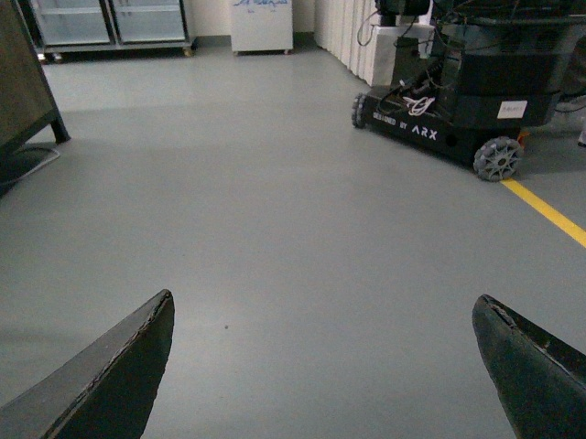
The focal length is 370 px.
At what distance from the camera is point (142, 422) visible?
0.269 ft

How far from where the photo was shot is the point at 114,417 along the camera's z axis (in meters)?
0.07

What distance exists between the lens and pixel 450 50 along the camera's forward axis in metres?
1.15

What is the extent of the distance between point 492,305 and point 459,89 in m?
1.22

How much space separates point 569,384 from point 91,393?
0.09 meters

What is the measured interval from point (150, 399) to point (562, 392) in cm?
8.8

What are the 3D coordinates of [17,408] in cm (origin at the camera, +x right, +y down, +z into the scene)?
(-4.7, 3.1, 6.2)

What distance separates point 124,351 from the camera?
0.244ft

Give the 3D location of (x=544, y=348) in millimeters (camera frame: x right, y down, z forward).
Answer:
(53, 26, 76)

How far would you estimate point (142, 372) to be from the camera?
82mm

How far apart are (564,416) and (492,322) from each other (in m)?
0.02

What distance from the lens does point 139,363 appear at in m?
0.08

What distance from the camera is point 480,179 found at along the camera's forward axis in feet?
4.40

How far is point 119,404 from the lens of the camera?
2.89 inches

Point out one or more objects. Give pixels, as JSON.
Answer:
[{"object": "floor", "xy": [275, 182]}]
